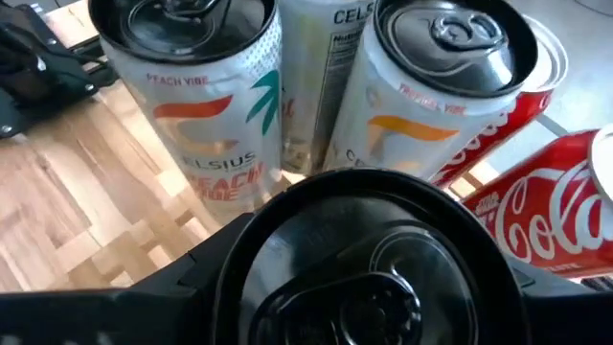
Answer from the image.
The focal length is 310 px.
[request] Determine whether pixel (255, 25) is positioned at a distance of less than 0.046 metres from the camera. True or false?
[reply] false
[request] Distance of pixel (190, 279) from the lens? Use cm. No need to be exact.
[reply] I'd estimate 6 centimetres.
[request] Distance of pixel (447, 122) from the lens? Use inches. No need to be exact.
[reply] Maybe 4 inches.
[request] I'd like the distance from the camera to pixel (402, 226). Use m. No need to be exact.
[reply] It's about 0.07 metres away.
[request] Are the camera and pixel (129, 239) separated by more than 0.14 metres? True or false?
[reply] true
